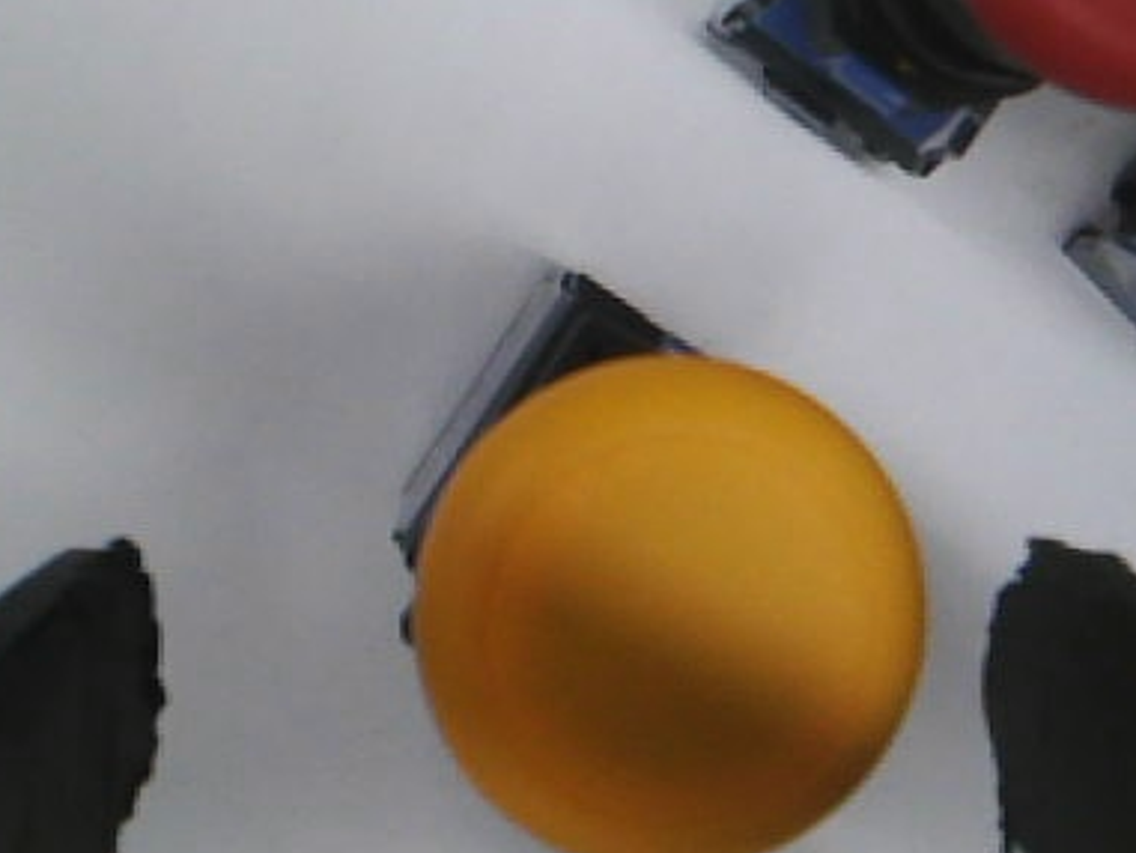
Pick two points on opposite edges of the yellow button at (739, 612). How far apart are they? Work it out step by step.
Actual size ≈ 3.8 cm
Edges: (415, 612), (922, 612)
Apparent size = 922 − 415 = 507 px
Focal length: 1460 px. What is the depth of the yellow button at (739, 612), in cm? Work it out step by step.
Depth = focal length × actual size ÷ apparent size = 1460 × 3.8 ÷ 507 = 10.9 cm
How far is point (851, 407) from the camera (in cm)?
18.7
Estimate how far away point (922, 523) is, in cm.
18.9
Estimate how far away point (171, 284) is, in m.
0.176
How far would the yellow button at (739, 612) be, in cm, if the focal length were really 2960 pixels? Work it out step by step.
Depth = focal length × actual size ÷ apparent size = 2960 × 3.8 ÷ 507 = 22.2 cm
